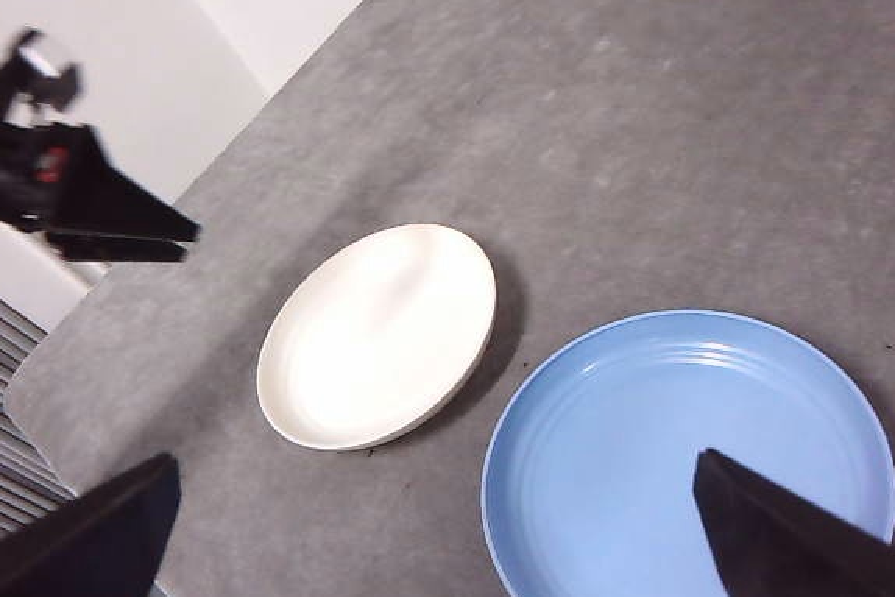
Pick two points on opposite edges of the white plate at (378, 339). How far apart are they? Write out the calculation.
Actual size ≈ 19.8 cm
Opposite edges: (281, 434), (474, 241)
Size in the image = √((474 − 281)² + (434 − 241)²) = 273 px
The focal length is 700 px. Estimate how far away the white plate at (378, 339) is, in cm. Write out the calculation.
Distance from the camera = focal length × actual size / size in the image = 700 × 19.8 / 273 = 50.8 cm
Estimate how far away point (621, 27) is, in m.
0.644
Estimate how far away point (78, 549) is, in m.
0.094
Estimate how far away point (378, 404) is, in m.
0.489
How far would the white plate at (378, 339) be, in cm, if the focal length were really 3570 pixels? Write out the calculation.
Distance from the camera = focal length × actual size / size in the image = 3570 × 19.8 / 273 = 258.9 cm
